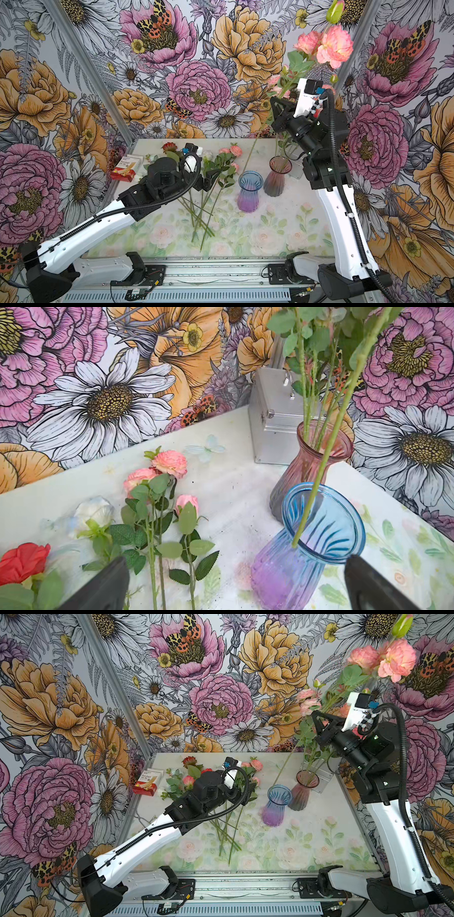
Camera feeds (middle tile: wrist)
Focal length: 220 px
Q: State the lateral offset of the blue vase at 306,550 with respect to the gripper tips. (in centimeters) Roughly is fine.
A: Measured sideways from the fingers, the position of the blue vase at 306,550 is 7 cm to the right.
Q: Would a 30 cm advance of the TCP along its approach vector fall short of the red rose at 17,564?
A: No
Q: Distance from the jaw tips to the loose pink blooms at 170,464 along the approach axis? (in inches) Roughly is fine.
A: Along the gripper's pointing direction, the loose pink blooms at 170,464 lies ahead of the fingertips by 14 in.
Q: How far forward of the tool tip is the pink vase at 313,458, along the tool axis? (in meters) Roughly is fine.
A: In the pointing direction, the distance still to close between the jaws and the pink vase at 313,458 is 0.26 m.
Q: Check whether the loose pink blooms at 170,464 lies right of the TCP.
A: No
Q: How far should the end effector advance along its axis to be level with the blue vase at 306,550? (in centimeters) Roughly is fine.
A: To be level with the blue vase at 306,550, the gripper must still advance 10 cm.
